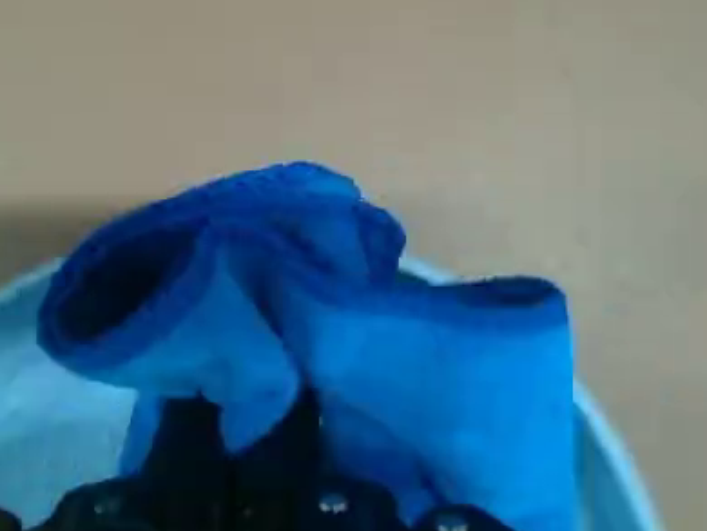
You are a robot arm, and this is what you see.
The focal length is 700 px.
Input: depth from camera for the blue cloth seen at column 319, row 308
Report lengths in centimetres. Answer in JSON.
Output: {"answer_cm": 12.8}
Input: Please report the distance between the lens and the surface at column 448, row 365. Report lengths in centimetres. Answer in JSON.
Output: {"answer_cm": 12.8}
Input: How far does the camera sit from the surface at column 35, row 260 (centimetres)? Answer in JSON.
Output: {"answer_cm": 17.6}
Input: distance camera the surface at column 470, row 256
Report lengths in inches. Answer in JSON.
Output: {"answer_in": 7.5}
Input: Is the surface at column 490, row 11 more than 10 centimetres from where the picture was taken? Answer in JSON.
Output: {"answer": true}
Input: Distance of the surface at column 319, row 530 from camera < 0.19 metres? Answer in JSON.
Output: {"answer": true}
